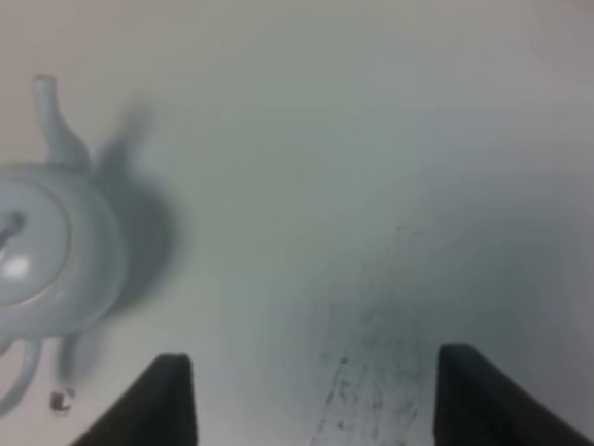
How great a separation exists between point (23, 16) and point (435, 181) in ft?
0.734

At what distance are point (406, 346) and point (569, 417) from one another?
77 millimetres

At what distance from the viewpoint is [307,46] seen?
0.317 meters

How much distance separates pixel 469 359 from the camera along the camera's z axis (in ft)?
0.371

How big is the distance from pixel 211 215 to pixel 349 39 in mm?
115

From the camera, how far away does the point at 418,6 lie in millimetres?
323

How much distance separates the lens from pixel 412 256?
29.4 cm

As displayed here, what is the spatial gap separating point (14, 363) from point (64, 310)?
78mm

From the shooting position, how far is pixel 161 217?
11.68 inches

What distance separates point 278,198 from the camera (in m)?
0.300

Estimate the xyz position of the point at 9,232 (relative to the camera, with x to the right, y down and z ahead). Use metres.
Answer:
(-0.100, 0.003, 0.215)

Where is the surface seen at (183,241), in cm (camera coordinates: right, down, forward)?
(-5.4, 0.9, 29.4)

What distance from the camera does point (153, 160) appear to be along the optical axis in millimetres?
303

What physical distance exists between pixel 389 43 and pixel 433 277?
12.1 centimetres

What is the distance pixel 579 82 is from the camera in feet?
1.033

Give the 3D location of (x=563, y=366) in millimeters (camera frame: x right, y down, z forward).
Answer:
(120, 64, 284)

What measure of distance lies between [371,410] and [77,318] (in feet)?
0.436

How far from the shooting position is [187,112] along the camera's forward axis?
30.8cm

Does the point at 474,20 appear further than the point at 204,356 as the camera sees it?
Yes
